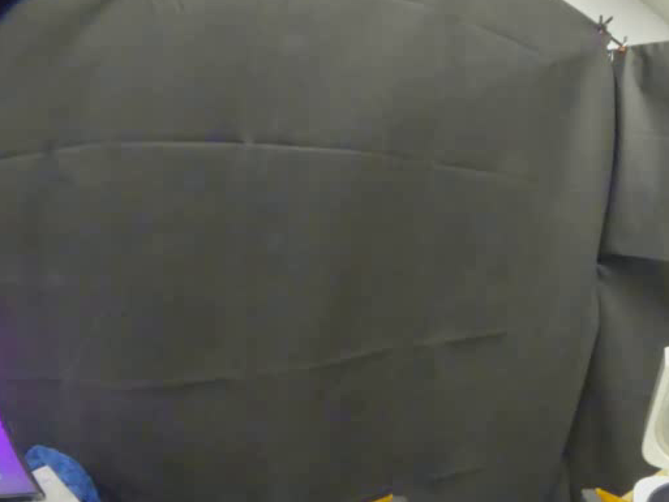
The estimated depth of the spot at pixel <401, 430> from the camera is 0.794m.
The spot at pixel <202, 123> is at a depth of 0.670m.
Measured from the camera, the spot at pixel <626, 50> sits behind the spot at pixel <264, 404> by 0.333m.
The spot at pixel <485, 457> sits 0.864m from the camera.
